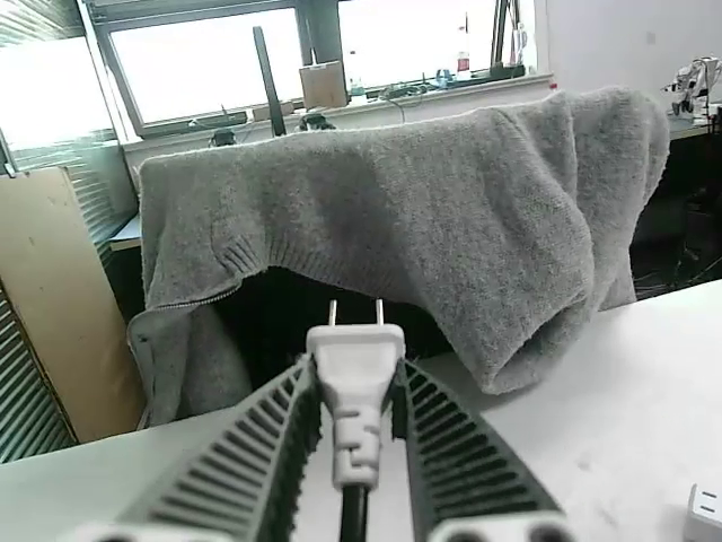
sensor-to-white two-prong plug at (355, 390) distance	12.2cm
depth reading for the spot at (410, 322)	48.5cm
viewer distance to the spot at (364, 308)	47.3cm
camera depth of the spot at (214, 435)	9.6cm
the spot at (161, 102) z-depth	229.4cm
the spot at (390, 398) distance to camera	12.3cm
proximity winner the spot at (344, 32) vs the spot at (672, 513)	the spot at (672, 513)
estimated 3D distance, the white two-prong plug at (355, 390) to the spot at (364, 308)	35.1cm
